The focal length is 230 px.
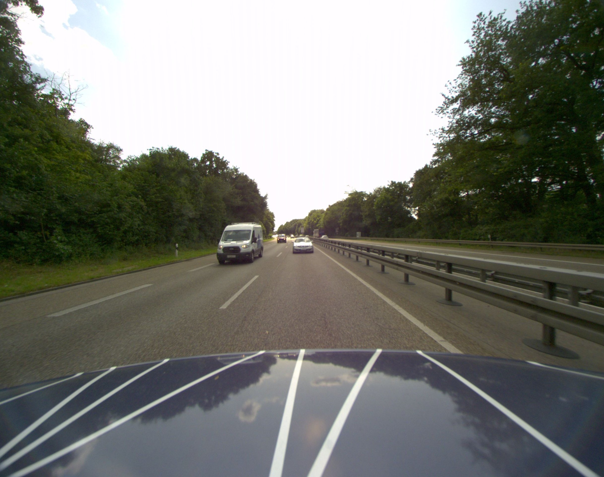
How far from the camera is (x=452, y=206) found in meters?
28.6

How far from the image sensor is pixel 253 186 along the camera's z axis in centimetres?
4849

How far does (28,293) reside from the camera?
710 centimetres

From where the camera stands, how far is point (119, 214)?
14619 mm

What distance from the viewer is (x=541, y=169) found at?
19886 mm

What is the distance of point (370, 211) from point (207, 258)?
49.4 meters

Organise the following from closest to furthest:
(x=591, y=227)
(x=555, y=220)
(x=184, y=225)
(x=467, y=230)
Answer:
(x=591, y=227)
(x=555, y=220)
(x=184, y=225)
(x=467, y=230)

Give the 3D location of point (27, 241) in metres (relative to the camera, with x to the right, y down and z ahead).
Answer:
(-11.99, 0.14, 9.99)

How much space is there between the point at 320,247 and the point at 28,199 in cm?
2448

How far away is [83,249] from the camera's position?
12.2m

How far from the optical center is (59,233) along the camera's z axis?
10994mm

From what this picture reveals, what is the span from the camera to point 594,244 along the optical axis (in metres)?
15.1

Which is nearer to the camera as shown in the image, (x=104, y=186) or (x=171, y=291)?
(x=171, y=291)

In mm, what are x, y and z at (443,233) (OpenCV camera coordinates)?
(19137, -674, 30333)

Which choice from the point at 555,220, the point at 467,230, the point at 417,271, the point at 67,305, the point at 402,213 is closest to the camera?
the point at 67,305

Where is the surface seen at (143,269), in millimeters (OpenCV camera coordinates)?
(-8433, 1678, 12196)

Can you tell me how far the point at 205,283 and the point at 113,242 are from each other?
9.87 meters

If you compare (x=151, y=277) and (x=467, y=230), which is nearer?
(x=151, y=277)

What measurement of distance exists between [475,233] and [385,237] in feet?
80.2

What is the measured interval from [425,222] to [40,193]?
3994 centimetres

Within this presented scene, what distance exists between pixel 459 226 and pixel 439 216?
9.35 ft

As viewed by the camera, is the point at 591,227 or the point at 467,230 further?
the point at 467,230

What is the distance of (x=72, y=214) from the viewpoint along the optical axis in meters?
12.1
